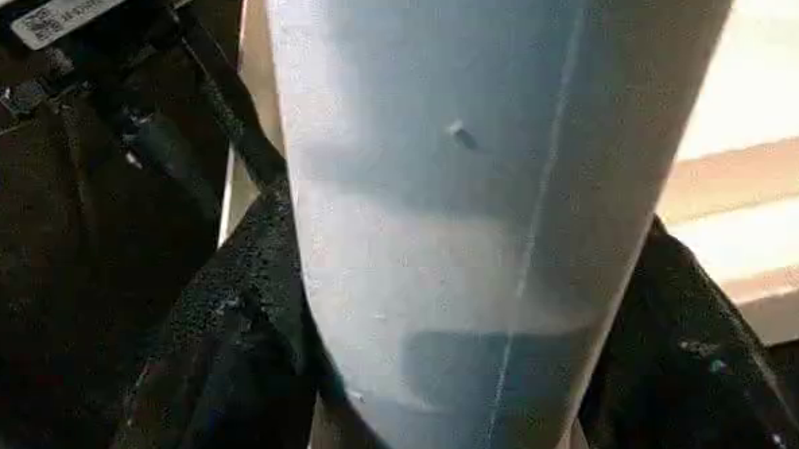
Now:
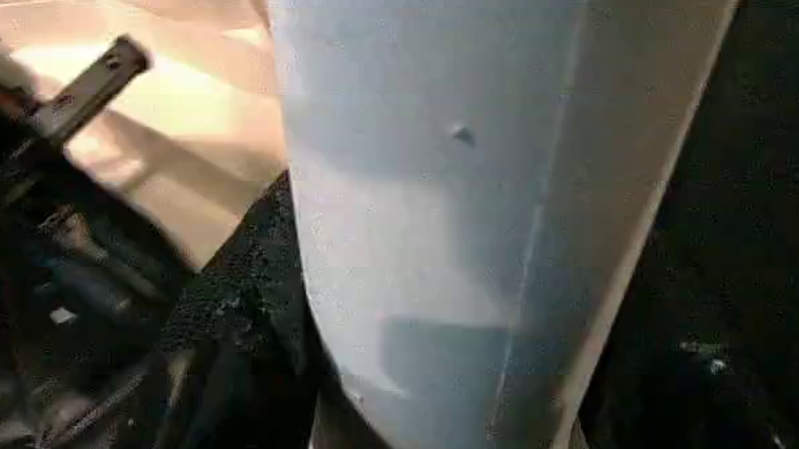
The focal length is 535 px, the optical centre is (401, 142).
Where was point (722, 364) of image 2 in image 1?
on the gripper
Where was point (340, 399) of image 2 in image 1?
on the gripper
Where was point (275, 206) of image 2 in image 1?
on the gripper
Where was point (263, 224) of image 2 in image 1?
on the gripper
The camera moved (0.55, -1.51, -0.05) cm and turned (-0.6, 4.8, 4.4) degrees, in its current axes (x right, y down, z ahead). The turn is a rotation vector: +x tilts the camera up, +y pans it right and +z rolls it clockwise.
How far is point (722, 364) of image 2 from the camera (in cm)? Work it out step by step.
Same point in image 1: it moves with the camera, so can't triangulate
Estimated depth: about 5.8 cm
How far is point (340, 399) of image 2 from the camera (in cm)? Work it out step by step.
Same point in image 1: it moves with the camera, so can't triangulate
Estimated depth: about 7.3 cm
